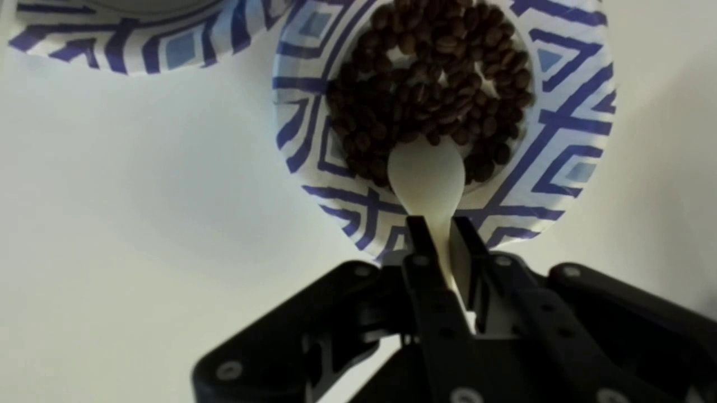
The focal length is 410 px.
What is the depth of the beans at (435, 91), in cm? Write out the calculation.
Real span ≈ 9.5 cm
Edge pixels: (326, 98), (530, 85)
Apparent span = √((530 - 326)² + (98 - 85)²) = 204 px
Distance from the camera = focal length × real span / apparent span = 410 × 9.5 / 204 = 19.1 cm
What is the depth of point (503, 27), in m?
0.183
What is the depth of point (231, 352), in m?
0.088
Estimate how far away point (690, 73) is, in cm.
22.6
